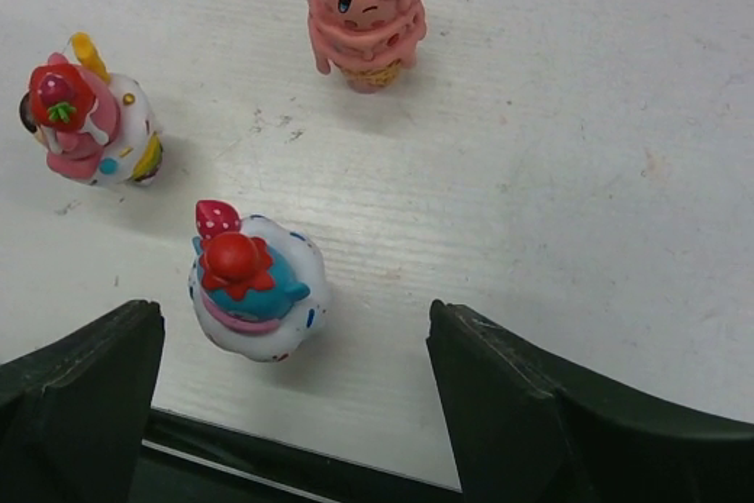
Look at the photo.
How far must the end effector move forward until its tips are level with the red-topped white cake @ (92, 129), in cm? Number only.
4.9
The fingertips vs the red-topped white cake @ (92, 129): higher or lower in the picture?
Lower
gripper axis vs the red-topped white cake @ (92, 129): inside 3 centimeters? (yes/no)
No
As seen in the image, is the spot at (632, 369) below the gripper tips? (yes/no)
Yes
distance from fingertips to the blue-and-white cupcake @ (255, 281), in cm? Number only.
1.0
